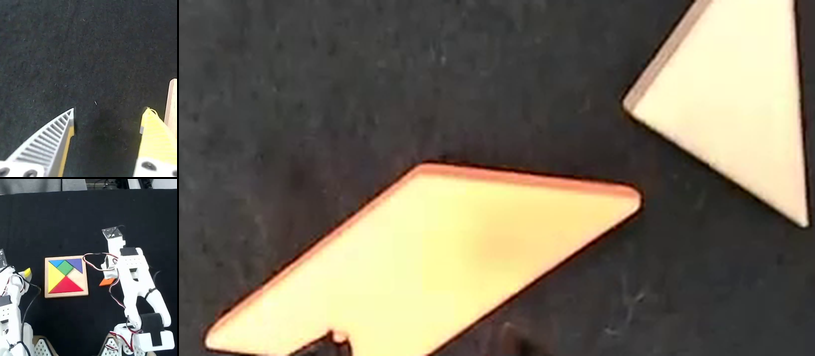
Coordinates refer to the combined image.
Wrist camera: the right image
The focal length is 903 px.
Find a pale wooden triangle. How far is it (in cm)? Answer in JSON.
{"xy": [740, 78], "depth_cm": 13.5}
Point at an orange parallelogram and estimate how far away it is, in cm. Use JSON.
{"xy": [427, 265], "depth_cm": 14.5}
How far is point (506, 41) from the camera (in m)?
0.142
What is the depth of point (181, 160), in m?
0.150
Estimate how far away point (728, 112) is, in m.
0.137
